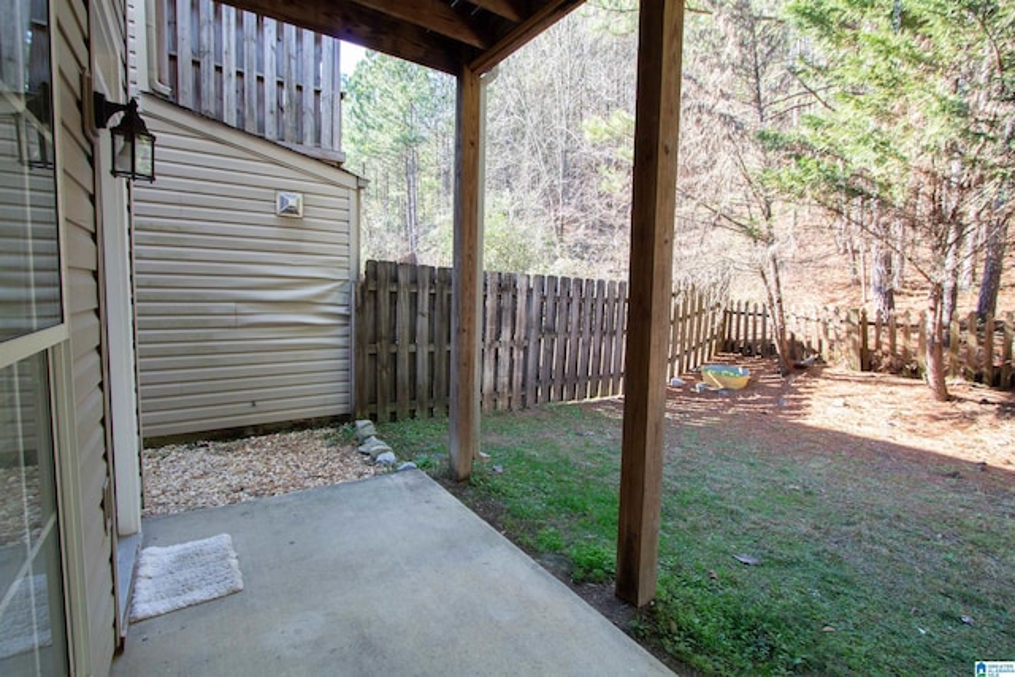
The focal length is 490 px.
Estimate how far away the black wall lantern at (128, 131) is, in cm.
189.1
